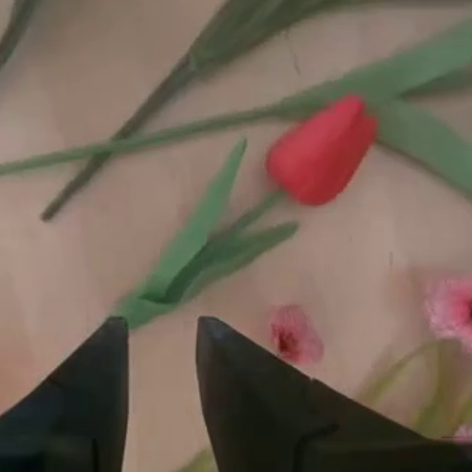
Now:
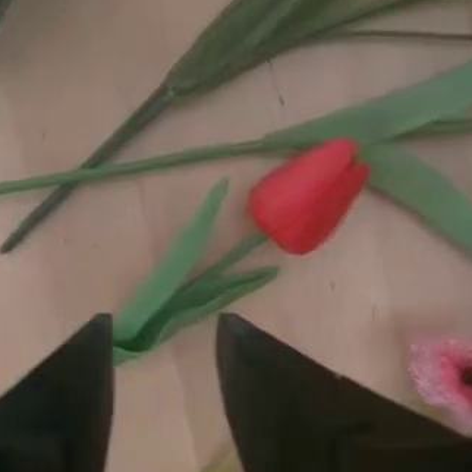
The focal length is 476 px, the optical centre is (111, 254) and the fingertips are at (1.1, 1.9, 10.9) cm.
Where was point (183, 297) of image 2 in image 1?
[208, 254]
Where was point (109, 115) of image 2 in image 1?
[136, 89]
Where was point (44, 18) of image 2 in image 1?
[73, 5]
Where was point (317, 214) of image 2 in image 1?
[330, 170]
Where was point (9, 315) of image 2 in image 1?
[51, 278]
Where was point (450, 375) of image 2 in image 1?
[461, 312]
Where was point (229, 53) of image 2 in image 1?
[246, 23]
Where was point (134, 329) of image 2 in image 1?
[165, 283]
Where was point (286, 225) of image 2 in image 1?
[302, 181]
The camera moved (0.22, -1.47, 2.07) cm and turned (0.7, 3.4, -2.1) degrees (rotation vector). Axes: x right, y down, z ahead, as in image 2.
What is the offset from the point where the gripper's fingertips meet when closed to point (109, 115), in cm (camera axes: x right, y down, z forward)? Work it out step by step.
In image 1: (136, 89)
Lens distortion: small
With the camera's turn undone = (136, 89) rotated by (-0.7, -3.4, 2.1) degrees = (114, 96)
Disparity in y = 96 − 115 = -19 px
Pixels from centre = 96 − 254 = -158 px
Depth = (focal length × move down − pixels from centre × move ahead) ÷ disparity = (476 × (-1.47) − (-158) × 2.07) ÷ (-19) = (-699.72 − (-327.06)) ÷ (-19) = -372.66 ÷ (-19) = 19.6 cm
Right of the camera = (x − centre x) × depth ÷ focal length = (109 − 111) × 19.6 ÷ 476 = -0.1 cm
Down from the camera = (y − centre y) × depth ÷ focal length = (115 − 254) × 19.6 ÷ 476 = -5.7 cm
From the fingertips = (right, down, depth) − fingertips = (-0.1, -5.7, 19.6) − (1.1, 1.9, 10.9) = (-1.2, -7.6, 8.7) cm
Between the fingers? no
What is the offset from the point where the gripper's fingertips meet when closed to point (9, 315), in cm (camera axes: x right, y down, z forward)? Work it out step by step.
In image 1: (51, 278)
Lens distortion: small
With the camera's turn undone = (51, 278) rotated by (-0.7, -3.4, 2.1) degrees = (21, 281)
Disparity in y = 281 − 315 = -34 px
Pixels from centre = 281 − 254 = 27 px
Depth = (focal length × move down − pixels from centre × move ahead) ÷ disparity = (476 × (-1.47) − 27 × 2.07) ÷ (-34) = (-699.72 − 55.89) ÷ (-34) = -755.61 ÷ (-34) = 22.2 cm
Right of the camera = (x − centre x) × depth ÷ focal length = (9 − 111) × 22.2 ÷ 476 = -4.8 cm
Down from the camera = (y − centre y) × depth ÷ focal length = (315 − 254) × 22.2 ÷ 476 = 2.8 cm
From the fingertips = (right, down, depth) − fingertips = (-4.8, 2.8, 22.2) − (1.1, 1.9, 10.9) = (-5.9, 0.9, 11.3) cm
Between the fingers? no
